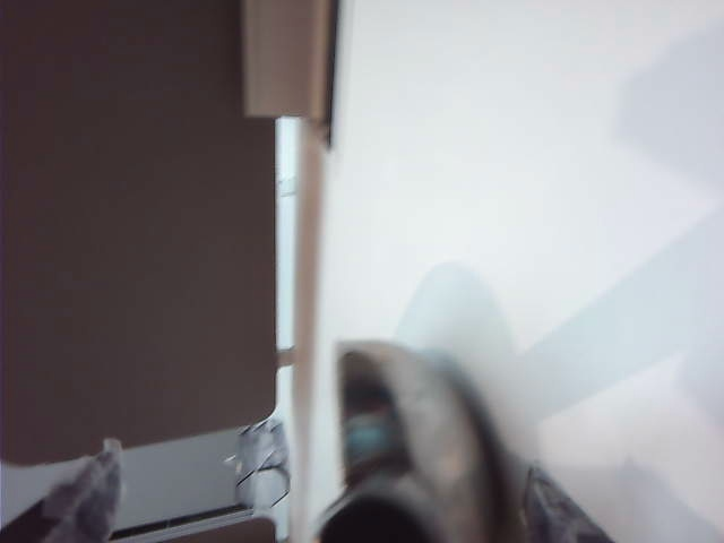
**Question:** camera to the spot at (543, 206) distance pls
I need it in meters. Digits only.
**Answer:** 0.156

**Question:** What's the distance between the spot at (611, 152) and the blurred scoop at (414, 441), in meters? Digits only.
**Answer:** 0.106

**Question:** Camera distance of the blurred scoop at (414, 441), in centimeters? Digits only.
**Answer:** 17.1

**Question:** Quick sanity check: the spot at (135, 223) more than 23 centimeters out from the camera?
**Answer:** yes

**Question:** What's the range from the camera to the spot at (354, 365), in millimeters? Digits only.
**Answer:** 198

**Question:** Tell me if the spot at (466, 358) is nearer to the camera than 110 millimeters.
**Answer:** no

